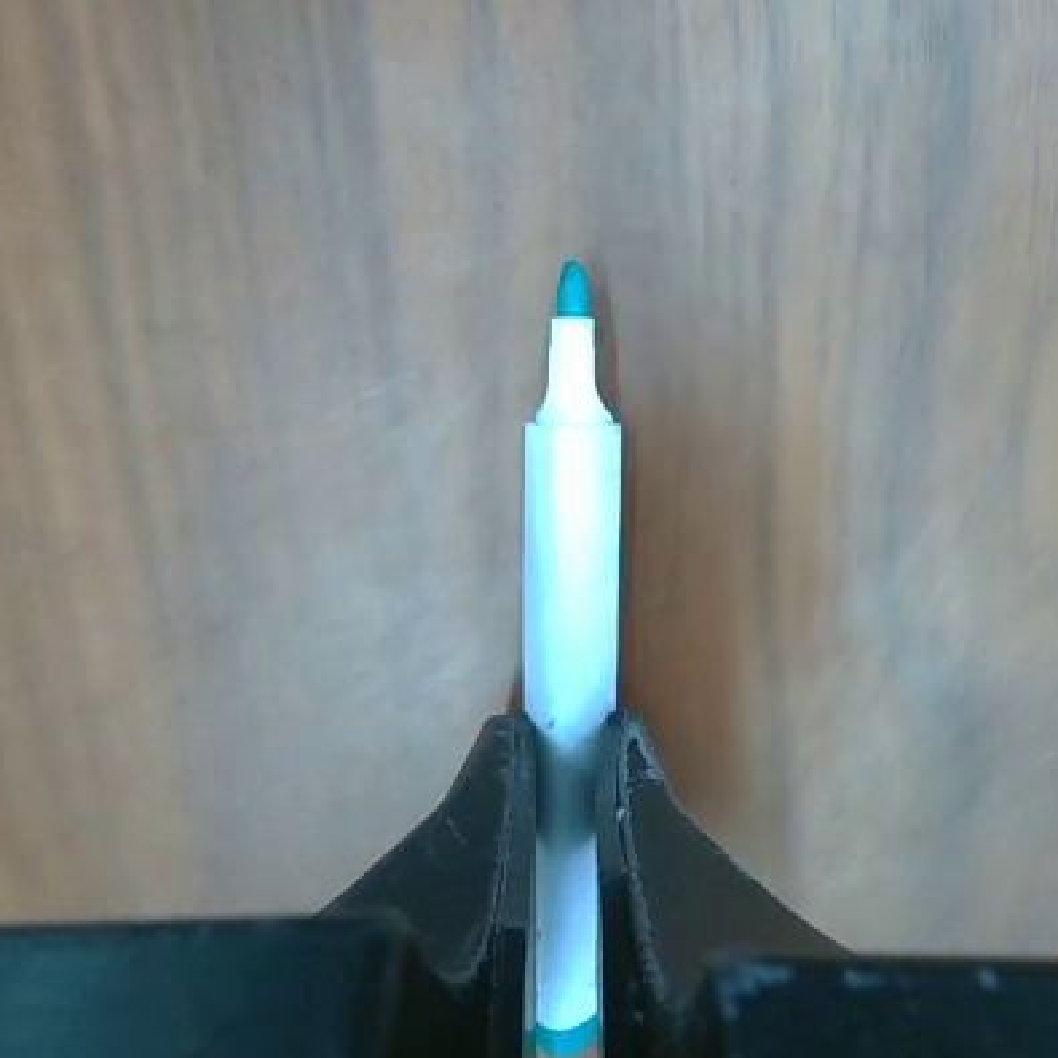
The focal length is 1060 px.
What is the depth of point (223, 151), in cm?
13.9
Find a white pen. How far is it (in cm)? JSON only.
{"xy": [571, 491], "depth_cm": 13.6}
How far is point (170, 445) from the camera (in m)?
0.150
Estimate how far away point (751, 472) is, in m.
0.146
